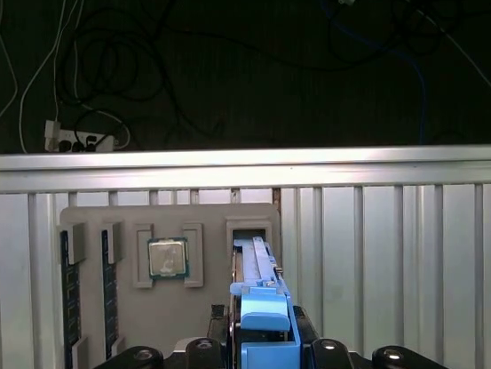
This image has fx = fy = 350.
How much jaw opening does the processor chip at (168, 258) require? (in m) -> Roughly 0.035 m.
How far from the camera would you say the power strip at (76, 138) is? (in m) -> The power strip at (76, 138) sits about 1.153 m away.
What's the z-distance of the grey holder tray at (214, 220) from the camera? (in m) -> Its depth is about 0.331 m.
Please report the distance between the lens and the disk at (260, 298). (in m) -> The camera is 0.135 m from the disk at (260, 298).
